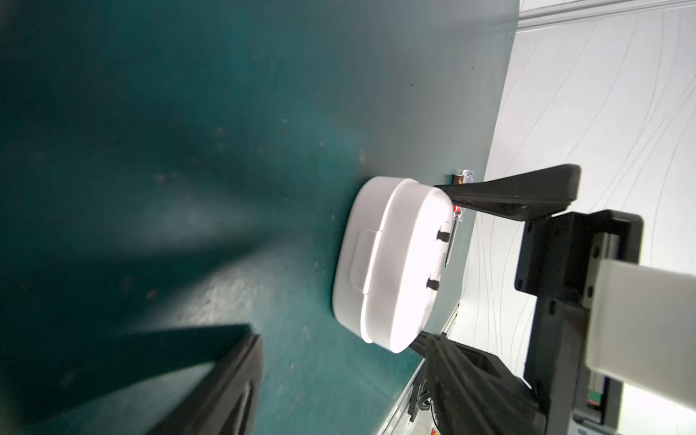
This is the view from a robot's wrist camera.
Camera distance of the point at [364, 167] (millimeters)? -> 135 millimeters
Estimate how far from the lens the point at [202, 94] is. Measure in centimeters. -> 6.2 centimeters
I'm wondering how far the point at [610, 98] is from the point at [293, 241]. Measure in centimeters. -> 78.0 centimeters
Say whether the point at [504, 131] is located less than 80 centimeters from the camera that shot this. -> yep
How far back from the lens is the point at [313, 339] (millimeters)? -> 127 millimeters
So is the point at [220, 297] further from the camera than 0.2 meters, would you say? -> nope
